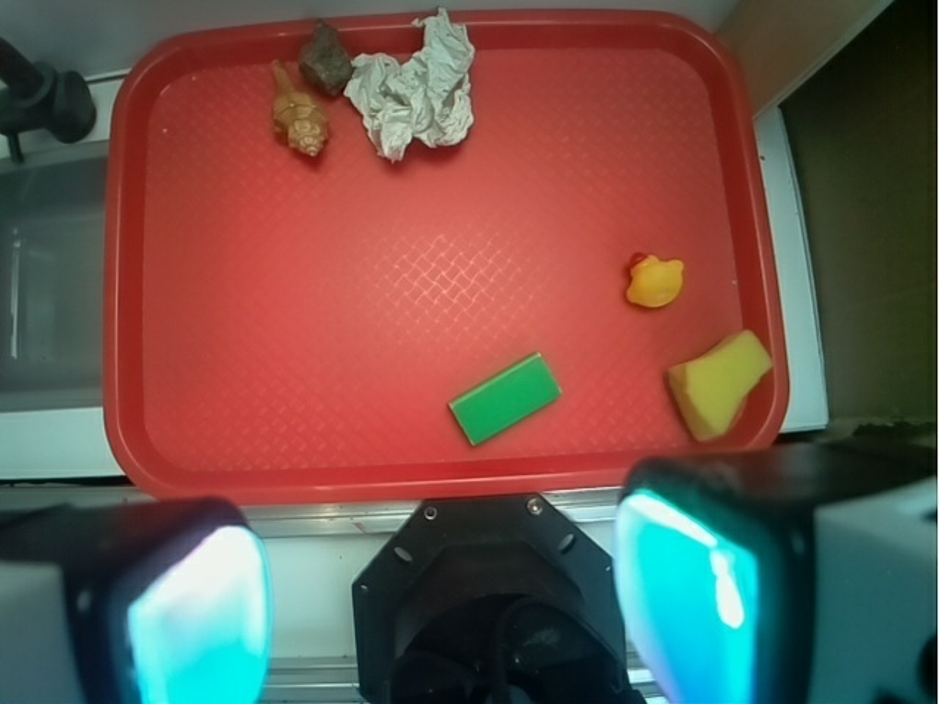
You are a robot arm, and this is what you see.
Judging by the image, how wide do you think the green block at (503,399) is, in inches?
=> 1.2 in, roughly.
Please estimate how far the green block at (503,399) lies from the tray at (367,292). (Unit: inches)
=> I'd say 4.1 in.
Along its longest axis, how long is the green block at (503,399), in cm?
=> I'd guess 6.3 cm.
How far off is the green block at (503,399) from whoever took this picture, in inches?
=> Somewhere near 11.1 in.
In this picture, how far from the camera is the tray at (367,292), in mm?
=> Somewhere near 296 mm.
